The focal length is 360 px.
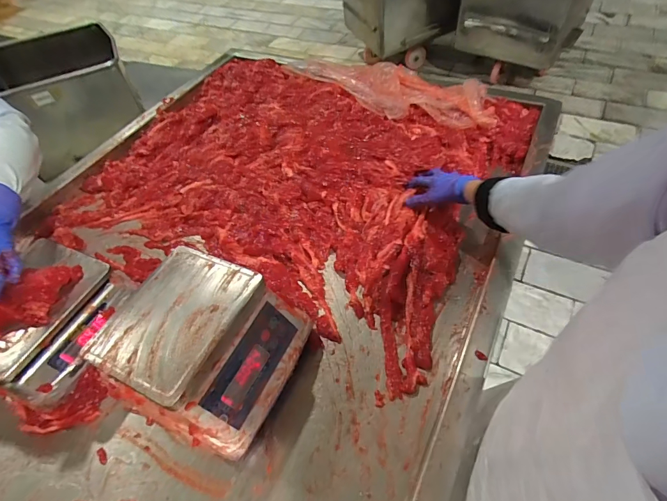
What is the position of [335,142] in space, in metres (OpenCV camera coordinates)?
(0.005, -0.251, 0.847)

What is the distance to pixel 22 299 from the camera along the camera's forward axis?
1.855 feet

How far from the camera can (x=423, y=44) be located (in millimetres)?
2357

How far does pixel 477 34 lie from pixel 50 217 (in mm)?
2193

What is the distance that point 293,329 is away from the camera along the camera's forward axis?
568 mm

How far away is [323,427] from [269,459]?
0.085m

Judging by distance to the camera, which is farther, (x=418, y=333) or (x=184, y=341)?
(x=418, y=333)

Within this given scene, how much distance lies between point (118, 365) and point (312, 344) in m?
0.281

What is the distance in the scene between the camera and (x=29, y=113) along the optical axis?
5.698ft

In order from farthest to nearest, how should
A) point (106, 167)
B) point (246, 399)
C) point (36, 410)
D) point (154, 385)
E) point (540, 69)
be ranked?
1. point (540, 69)
2. point (106, 167)
3. point (36, 410)
4. point (246, 399)
5. point (154, 385)

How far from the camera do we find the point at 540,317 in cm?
141.5

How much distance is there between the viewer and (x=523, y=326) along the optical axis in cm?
141.3

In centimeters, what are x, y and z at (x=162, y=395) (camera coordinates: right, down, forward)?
(-20.4, 17.3, 43.5)

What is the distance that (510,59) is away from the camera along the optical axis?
2.096 meters

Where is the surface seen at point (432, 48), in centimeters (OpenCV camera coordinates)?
(65.2, -132.8, 238.9)

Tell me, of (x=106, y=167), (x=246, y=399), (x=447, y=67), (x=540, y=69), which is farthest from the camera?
(x=447, y=67)

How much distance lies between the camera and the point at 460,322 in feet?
1.973

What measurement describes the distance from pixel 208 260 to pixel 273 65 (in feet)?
2.693

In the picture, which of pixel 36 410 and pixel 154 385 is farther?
pixel 36 410

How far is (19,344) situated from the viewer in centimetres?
54.7

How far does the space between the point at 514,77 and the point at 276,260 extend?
7.120 ft

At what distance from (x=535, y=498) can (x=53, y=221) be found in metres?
1.016
